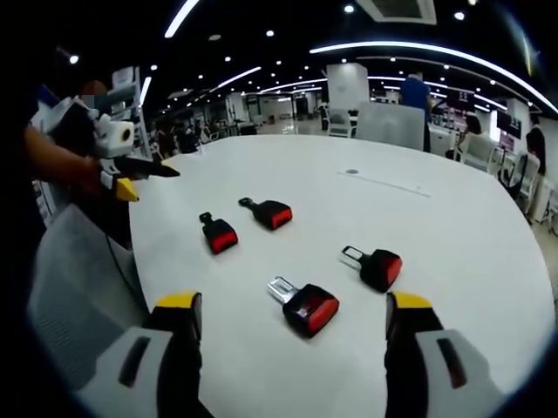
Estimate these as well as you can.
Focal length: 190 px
Under 0.1 m from the camera, the point at (211, 293)? Answer yes or no. -> No
The point at (385, 81) and the point at (211, 293): distance? Use meters. -> Approx. 7.160 m
depth of the point at (187, 201)
Use meters. -> Approx. 0.490 m
how far away is the point at (385, 81) from the camera in this shot
Use meters. -> Approx. 4.399 m
how far apart the point at (187, 201) and the point at (341, 151)
Use meters. -> Approx. 0.671 m
Which is nearer to us in this shot, the point at (336, 115) or the point at (427, 188)? -> The point at (427, 188)
Tell me the distance between the camera and the point at (341, 151). Use meters. -> Approx. 0.787 m
